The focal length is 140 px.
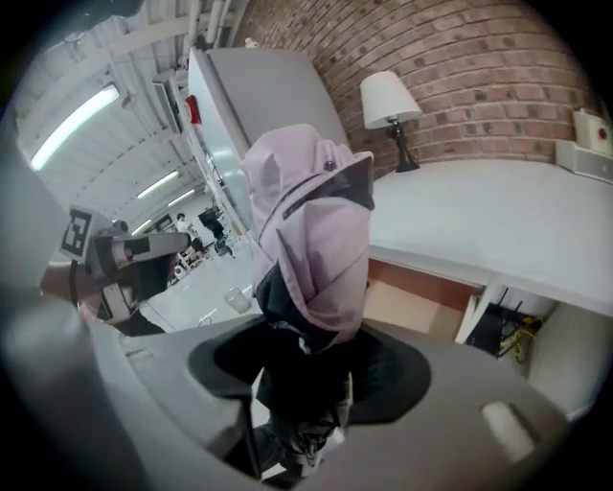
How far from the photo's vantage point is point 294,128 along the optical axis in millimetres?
82

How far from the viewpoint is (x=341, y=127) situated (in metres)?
0.583

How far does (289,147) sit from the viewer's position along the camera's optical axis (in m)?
0.078

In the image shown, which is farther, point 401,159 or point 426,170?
point 401,159

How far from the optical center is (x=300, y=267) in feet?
0.235

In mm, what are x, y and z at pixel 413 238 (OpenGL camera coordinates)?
(131, 9, -156)

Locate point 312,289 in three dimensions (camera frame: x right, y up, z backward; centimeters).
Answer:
(0.3, -2.3, -7.3)

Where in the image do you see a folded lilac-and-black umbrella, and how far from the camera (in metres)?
(311, 221), 0.068 metres

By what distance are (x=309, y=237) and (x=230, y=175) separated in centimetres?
65.2

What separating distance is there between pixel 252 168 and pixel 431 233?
20.3 centimetres

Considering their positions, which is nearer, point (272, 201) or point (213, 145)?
point (272, 201)

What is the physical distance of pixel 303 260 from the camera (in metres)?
0.071

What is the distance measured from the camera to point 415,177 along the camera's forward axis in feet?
1.149

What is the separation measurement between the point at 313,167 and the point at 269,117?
1.715ft

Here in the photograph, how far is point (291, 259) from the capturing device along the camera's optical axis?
73 mm

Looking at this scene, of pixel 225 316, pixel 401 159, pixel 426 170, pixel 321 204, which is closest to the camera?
pixel 321 204

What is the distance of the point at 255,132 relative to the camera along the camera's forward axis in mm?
380

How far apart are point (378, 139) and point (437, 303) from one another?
69.8cm
